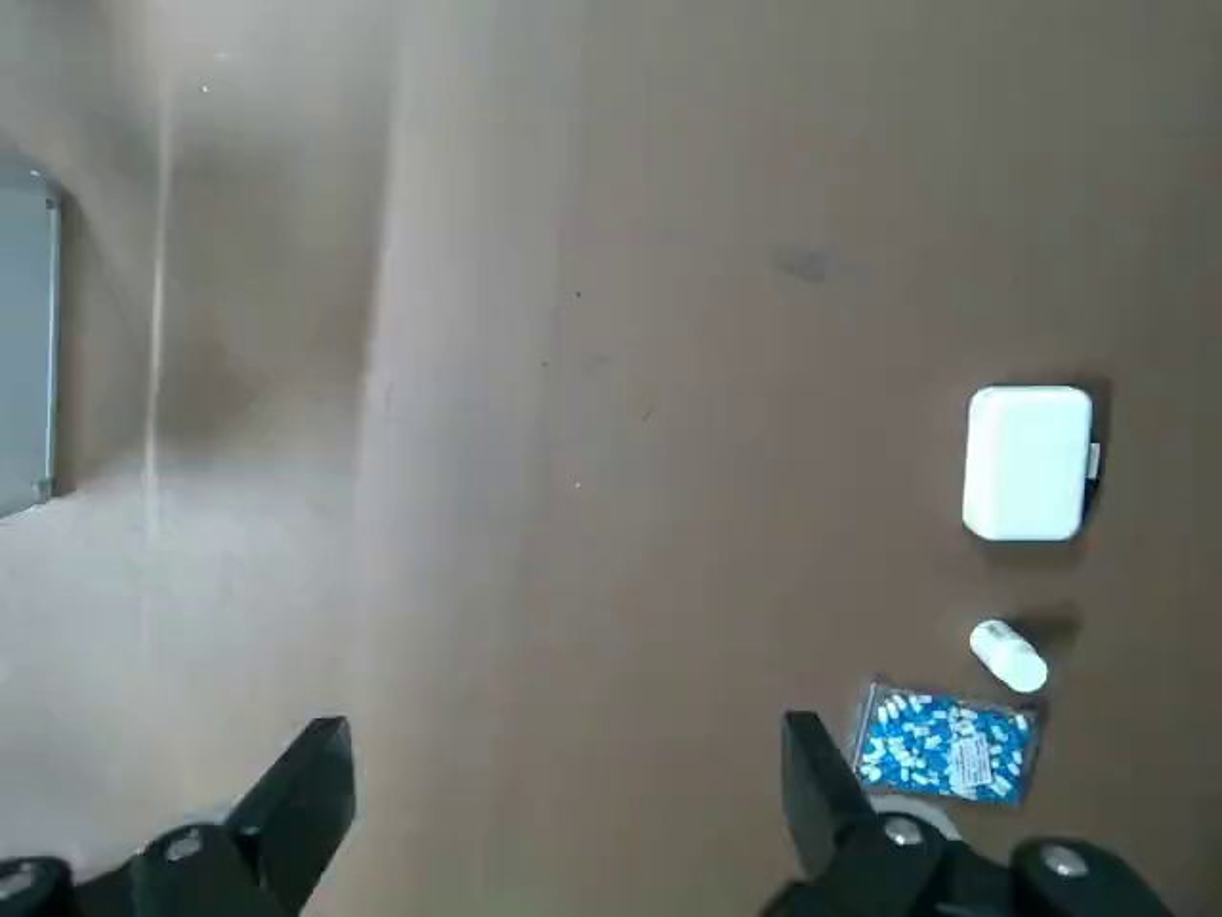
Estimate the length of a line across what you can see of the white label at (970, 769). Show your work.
True size ≈ 4.3 cm
Edges: (968, 738), (972, 790)
Size in pixels = sqrt((972 - 968)^2 + (790 - 738)^2) = 52 px
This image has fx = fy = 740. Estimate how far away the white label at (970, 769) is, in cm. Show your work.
Distance from the camera = focal length * true size / size in pixels = 740 * 4.3 / 52 = 61.2 cm
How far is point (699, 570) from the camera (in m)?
0.570
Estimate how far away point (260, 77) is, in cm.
51.4
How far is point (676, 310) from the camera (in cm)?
53.3
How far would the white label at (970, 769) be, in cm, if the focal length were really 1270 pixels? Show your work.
Distance from the camera = focal length * true size / size in pixels = 1270 * 4.3 / 52 = 105.0 cm
